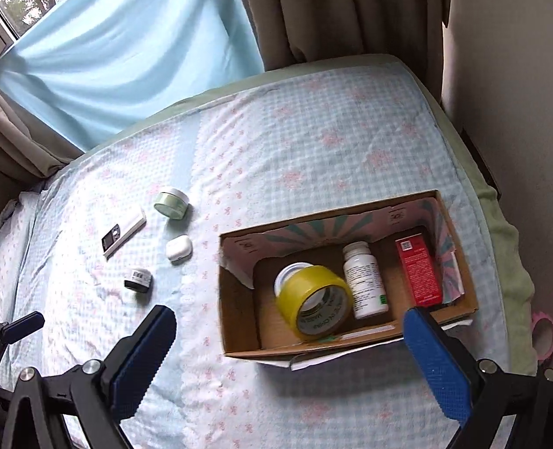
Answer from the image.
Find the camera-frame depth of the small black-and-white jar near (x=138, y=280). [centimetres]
47.6cm, roughly.
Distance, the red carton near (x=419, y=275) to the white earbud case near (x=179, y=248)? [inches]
roughly 16.8in
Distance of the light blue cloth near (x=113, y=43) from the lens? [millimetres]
Roughly 709mm.
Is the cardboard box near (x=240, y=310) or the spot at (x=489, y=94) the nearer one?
The cardboard box near (x=240, y=310) is nearer.
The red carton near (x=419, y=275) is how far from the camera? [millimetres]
324mm.
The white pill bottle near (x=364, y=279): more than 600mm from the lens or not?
no
